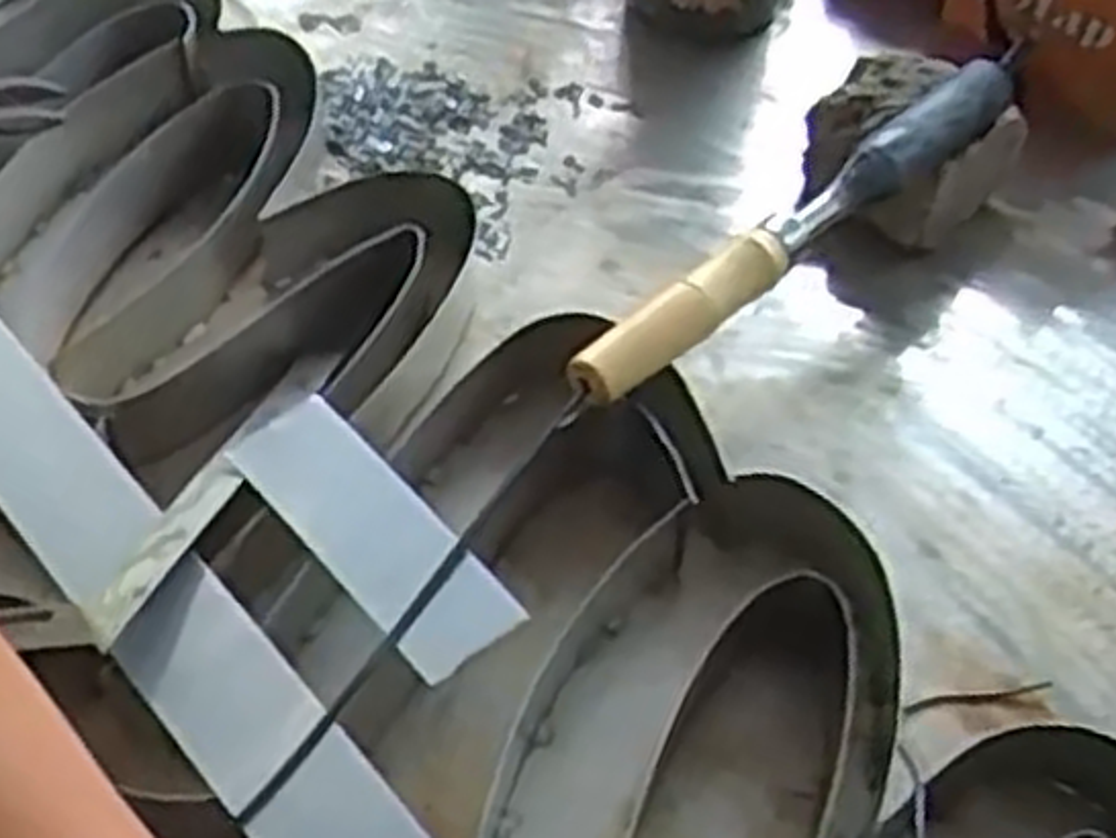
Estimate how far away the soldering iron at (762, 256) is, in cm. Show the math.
Edge pixels: (571, 385), (1027, 53)
Actual span across the line of sight ≈ 27.8 cm
Apparent span = sqrt((1027 - 571)^2 + (385 - 53)^2) = 564 px
Focal length ≈ 1460 px
Distance = focal length * actual span / apparent span = 1460 * 27.8 / 564 = 72.0 cm
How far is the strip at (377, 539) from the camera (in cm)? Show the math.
Edge pixels: (276, 416), (483, 649)
Actual span across the line of sight ≈ 13.3 cm
Apparent span = sqrt((483 - 276)^2 + (649 - 416)^2) = 312 px
Distance = focal length * actual span / apparent span = 1460 * 13.3 / 312 = 62.2 cm
